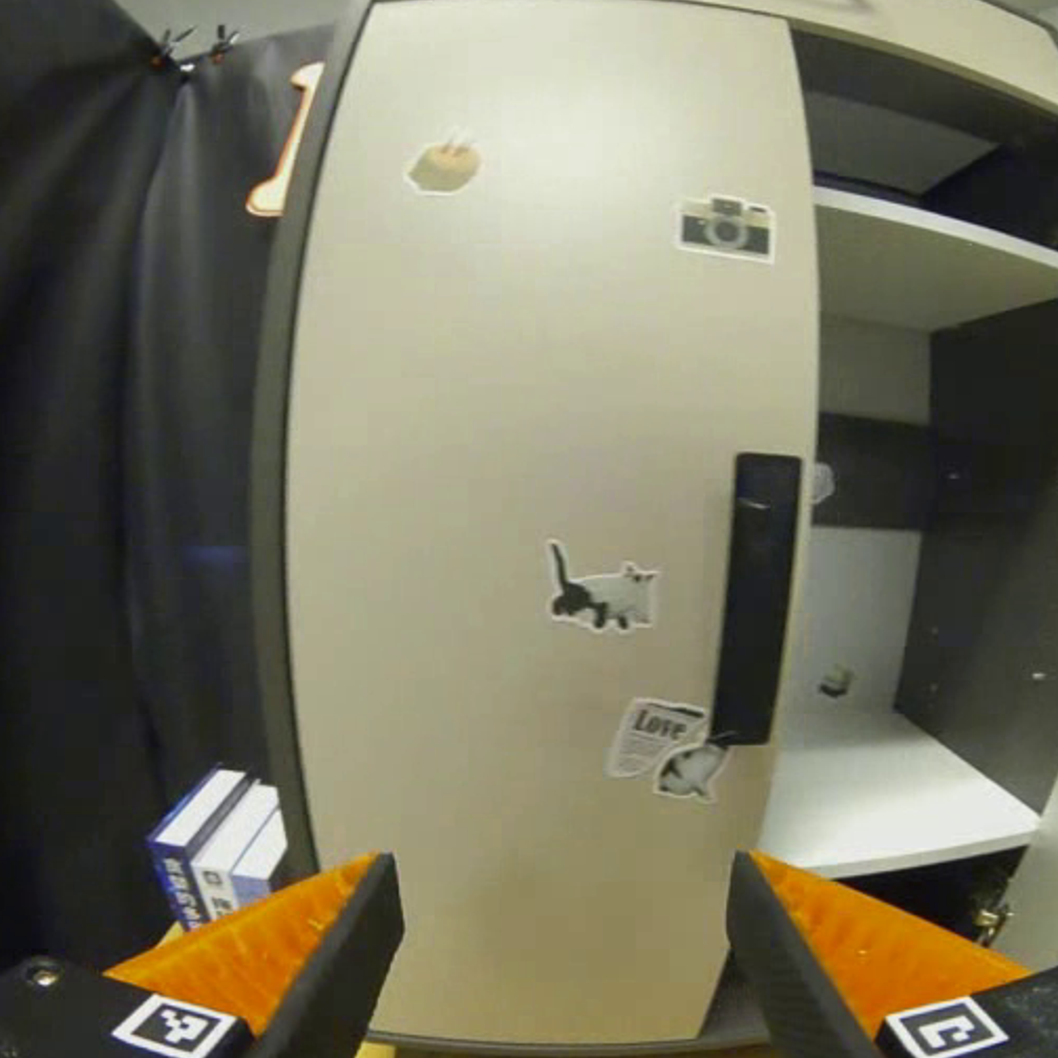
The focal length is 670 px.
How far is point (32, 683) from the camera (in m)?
0.571
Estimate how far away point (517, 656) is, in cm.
31.8
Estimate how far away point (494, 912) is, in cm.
34.9
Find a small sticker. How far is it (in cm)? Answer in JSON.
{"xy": [200, 1027], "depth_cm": 5.8}
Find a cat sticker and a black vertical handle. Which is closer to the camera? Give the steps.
Cat sticker: at (601, 601), depth: about 31.3 cm
Black vertical handle: at (769, 475), depth: about 26.5 cm
Depths: 26.5 < 31.3
Answer: black vertical handle
